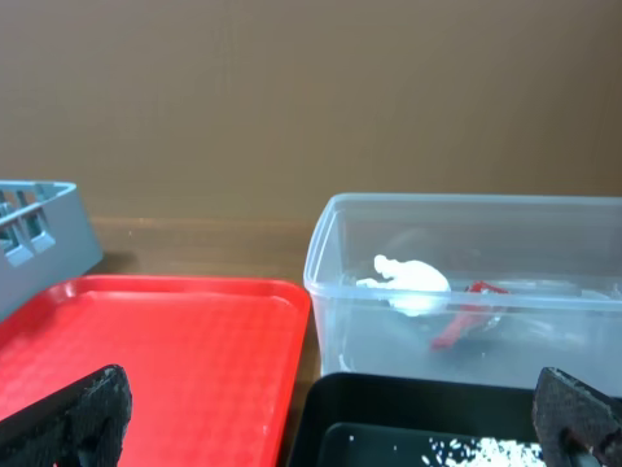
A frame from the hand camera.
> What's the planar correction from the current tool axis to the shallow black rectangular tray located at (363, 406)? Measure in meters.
right 0.022, down 0.166
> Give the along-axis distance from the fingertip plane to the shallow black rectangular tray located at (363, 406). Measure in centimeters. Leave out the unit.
14.9
